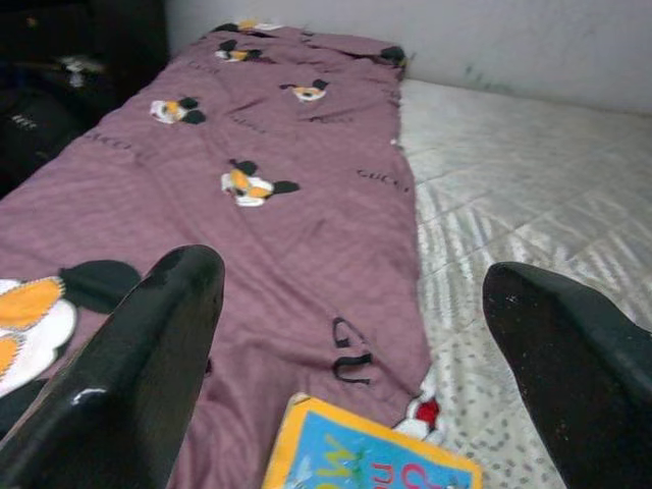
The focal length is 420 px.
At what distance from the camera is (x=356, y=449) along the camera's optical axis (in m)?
0.361

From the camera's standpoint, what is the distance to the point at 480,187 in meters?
0.817

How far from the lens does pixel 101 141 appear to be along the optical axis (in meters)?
0.762

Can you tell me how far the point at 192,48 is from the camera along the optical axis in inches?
46.11

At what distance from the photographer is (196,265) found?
8.7cm

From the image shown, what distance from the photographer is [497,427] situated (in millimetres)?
426

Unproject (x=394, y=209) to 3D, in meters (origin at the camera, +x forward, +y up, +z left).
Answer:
(0.681, 0.056, -0.112)

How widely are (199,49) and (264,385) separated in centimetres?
108.9

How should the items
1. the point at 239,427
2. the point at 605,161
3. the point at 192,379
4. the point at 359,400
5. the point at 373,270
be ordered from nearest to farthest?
the point at 192,379 < the point at 239,427 < the point at 359,400 < the point at 373,270 < the point at 605,161

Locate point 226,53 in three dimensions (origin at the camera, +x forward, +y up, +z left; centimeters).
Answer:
(114.9, 52.9, 27.9)

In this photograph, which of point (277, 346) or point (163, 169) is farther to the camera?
point (163, 169)

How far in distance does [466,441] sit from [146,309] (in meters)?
0.424

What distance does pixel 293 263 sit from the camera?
54.8 centimetres

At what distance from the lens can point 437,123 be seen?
104.7 centimetres

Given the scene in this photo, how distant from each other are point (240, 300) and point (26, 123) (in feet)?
3.058

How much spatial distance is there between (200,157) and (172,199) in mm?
138

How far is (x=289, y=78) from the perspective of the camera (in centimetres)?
107.2

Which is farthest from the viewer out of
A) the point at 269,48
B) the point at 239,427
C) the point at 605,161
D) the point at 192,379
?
the point at 269,48

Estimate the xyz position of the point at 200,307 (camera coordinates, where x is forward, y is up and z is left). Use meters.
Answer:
(0.084, -0.013, 0.026)

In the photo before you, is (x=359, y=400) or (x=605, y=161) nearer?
(x=359, y=400)

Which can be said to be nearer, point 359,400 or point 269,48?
point 359,400

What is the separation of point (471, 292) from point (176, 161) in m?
0.531

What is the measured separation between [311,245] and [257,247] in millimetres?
75
